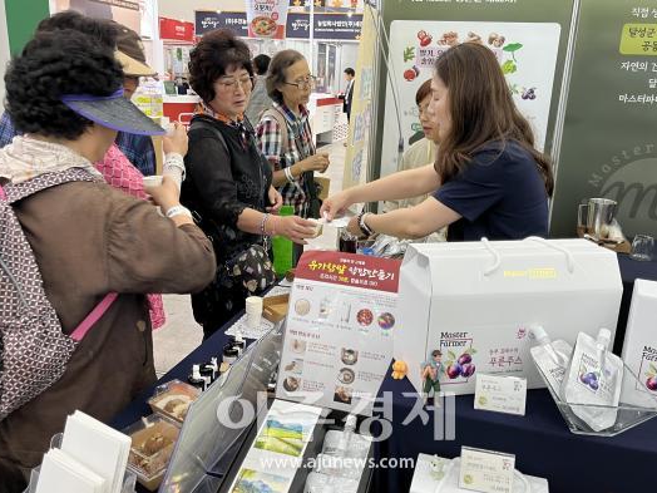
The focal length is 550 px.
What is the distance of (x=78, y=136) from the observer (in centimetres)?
117

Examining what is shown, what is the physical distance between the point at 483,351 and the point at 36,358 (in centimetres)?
87

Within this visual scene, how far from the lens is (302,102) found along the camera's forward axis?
9.82ft

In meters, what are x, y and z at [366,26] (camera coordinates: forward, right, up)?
(2.76, 0.19, 1.10)

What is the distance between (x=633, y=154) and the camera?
3022 mm

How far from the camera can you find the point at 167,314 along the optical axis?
3867 mm

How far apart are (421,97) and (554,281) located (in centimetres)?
204

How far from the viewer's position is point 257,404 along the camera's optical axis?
1.26 meters

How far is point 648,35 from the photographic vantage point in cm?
281

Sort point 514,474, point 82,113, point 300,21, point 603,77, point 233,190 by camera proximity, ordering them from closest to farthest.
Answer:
1. point 514,474
2. point 82,113
3. point 233,190
4. point 603,77
5. point 300,21

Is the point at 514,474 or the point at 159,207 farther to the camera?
the point at 159,207

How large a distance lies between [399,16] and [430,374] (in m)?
2.54

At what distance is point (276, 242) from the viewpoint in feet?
7.37

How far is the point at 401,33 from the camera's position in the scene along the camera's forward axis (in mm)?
3044

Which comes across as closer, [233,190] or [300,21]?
[233,190]

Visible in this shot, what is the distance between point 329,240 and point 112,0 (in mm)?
2813

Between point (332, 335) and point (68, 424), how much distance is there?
593mm

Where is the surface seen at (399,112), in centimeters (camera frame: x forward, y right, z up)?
(315, 41, 77)

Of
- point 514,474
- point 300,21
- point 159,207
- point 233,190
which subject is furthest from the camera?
point 300,21

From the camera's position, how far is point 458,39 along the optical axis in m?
2.97

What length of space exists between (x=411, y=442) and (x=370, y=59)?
7.93 feet

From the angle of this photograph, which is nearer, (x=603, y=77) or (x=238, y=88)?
(x=238, y=88)

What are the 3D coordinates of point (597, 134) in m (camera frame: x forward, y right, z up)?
(3.02, 1.50, 0.62)
